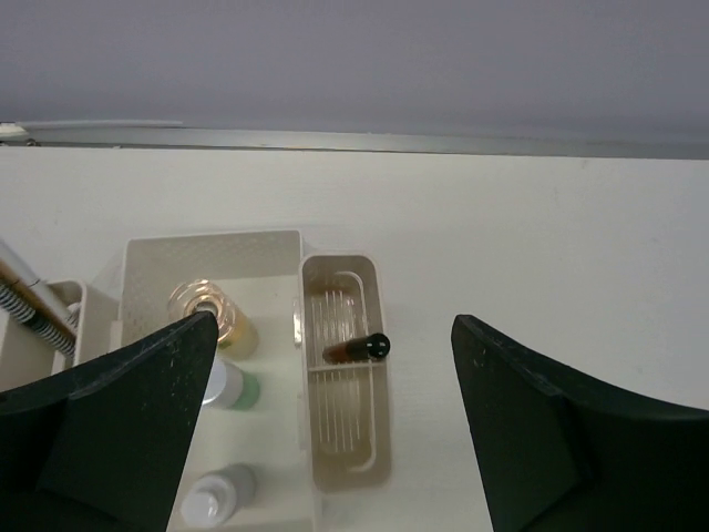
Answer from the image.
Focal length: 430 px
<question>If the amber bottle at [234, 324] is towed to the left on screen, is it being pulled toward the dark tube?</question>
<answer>No</answer>
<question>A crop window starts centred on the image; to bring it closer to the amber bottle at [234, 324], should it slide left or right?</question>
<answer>Left</answer>
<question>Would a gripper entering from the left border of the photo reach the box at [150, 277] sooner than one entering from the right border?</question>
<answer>Yes</answer>
